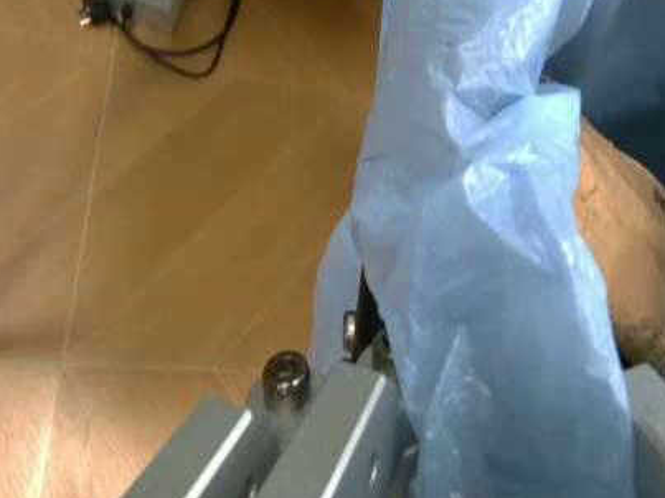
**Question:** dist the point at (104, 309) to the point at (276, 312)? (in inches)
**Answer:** A string stretched from the point at (104, 309) to the point at (276, 312) would measure 9.7 inches.

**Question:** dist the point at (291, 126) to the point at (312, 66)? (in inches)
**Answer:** A string stretched from the point at (291, 126) to the point at (312, 66) would measure 4.2 inches.

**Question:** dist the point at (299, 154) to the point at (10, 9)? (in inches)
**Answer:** A string stretched from the point at (299, 154) to the point at (10, 9) would measure 19.3 inches.

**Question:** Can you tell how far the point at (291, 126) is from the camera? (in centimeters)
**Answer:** The point at (291, 126) sits 97.1 centimeters from the camera.

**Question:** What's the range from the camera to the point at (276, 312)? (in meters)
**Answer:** From the viewpoint of this photo, the point at (276, 312) is 0.879 meters away.

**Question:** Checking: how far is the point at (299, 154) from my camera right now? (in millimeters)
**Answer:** From the lens, the point at (299, 154) is about 960 millimeters away.

